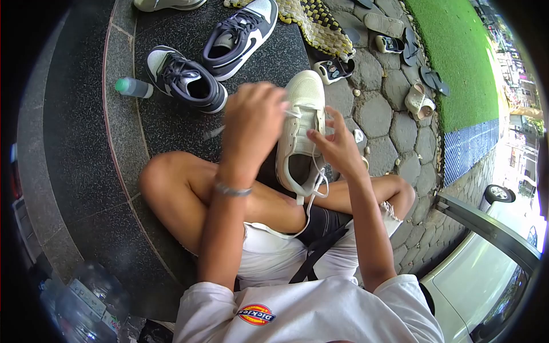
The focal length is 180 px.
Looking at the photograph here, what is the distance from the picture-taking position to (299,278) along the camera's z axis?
0.330 m

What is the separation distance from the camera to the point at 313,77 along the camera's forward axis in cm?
35.3

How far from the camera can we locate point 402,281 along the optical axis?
0.762 feet

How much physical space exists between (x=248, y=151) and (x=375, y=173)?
646mm

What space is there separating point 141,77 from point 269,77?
15.05 inches

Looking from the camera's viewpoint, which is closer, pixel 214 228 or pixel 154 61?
pixel 214 228

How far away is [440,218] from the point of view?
35.39 inches

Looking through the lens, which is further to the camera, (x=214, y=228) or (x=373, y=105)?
(x=373, y=105)

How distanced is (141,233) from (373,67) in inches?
37.47

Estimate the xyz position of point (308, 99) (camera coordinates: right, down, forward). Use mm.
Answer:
(60, -168, 357)

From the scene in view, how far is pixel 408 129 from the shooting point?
0.654m

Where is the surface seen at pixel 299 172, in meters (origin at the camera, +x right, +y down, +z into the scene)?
(0.043, -0.009, 0.422)

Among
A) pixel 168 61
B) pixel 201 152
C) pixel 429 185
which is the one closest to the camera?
pixel 168 61

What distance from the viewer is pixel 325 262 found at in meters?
0.391

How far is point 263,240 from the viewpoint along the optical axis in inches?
14.08

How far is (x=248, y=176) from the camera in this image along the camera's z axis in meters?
0.242

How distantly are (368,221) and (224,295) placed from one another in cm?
30.0

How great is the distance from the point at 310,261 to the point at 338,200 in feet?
0.568

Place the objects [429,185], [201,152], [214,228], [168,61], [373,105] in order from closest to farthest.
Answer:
[214,228] → [168,61] → [201,152] → [373,105] → [429,185]

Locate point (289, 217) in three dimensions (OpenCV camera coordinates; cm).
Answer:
(1.7, 9.0, 37.6)

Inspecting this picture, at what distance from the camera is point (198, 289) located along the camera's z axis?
0.793 feet

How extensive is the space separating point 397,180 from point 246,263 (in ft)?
1.490
